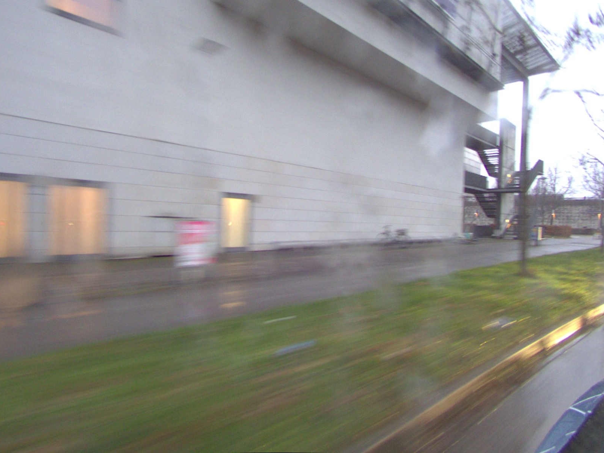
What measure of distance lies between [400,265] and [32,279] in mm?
9529

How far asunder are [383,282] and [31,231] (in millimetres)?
8795

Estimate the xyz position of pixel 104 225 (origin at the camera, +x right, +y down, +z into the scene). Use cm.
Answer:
(-568, -2, 1048)

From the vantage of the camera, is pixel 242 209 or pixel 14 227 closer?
pixel 14 227

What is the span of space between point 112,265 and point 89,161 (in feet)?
9.76

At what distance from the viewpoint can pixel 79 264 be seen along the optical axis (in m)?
9.34

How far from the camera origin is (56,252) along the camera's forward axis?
379 inches

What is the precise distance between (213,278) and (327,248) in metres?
9.00

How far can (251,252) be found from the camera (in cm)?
1373

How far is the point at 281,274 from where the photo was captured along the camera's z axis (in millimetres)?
9025

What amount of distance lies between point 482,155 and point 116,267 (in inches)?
1443

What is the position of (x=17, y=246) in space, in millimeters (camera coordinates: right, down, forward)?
(-7156, 492, 9029)

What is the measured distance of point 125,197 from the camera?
35.7 feet

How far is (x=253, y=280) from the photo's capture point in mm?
7978

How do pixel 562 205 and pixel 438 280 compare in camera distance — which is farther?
pixel 562 205

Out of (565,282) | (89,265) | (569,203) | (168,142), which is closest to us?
(565,282)

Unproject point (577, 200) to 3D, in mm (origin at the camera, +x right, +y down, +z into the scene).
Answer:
(53831, -4907, 76817)

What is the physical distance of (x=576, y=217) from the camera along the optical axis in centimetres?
7641

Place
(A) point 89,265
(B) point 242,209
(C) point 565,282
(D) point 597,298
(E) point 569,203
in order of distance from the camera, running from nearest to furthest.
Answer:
(D) point 597,298 → (C) point 565,282 → (A) point 89,265 → (B) point 242,209 → (E) point 569,203

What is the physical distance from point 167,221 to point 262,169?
4385 millimetres

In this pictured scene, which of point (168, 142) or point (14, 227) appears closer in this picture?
point (14, 227)

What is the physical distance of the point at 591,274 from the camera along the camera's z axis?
10250 millimetres

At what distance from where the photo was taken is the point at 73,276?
24.9ft
